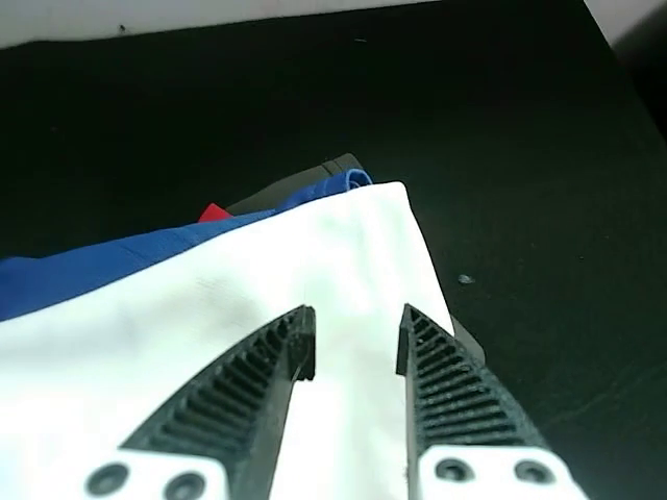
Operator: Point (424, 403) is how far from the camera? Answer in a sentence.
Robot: It's about 9.3 cm away.
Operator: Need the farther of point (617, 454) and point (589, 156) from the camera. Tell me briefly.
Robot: Point (589, 156), by depth.
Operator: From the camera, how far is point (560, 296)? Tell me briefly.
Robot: Approximately 29.1 cm.
